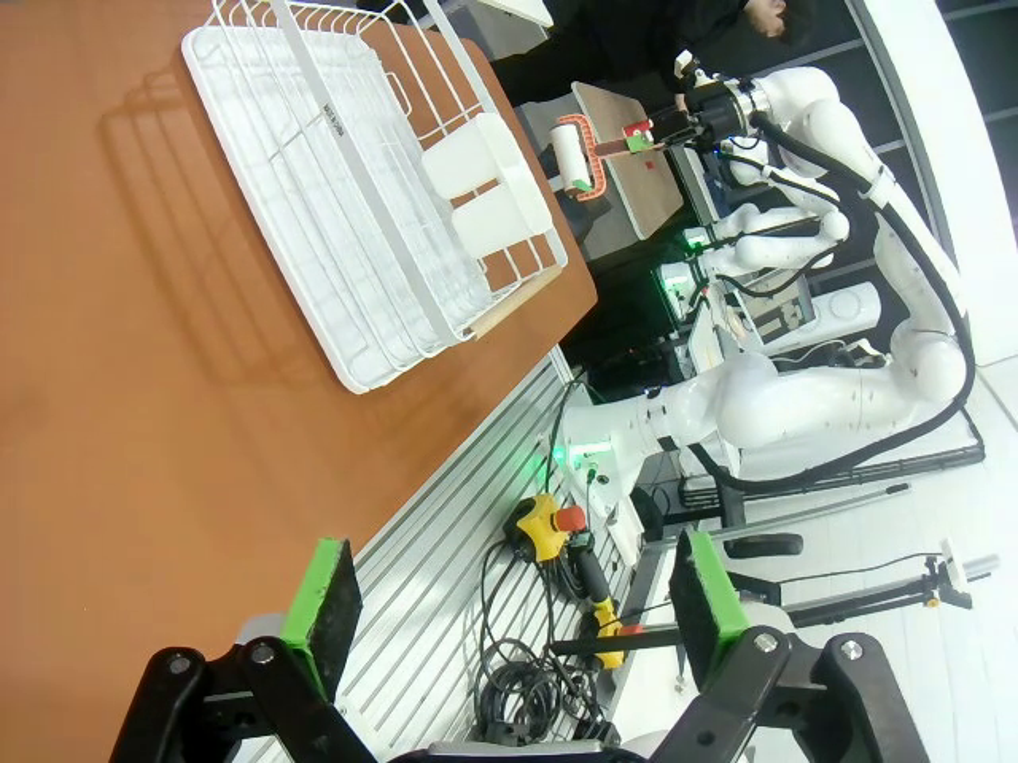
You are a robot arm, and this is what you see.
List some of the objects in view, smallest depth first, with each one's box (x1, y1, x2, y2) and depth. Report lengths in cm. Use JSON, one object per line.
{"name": "wooden table", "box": [0, 0, 595, 761], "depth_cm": 36.7}
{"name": "white plastic cup holder", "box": [422, 113, 525, 200], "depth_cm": 62.9}
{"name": "white plastic cup holder", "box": [452, 165, 552, 259], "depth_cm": 65.0}
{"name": "white wire dish rack", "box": [181, 0, 566, 393], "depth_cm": 71.2}
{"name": "wooden table", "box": [573, 83, 684, 240], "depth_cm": 213.6}

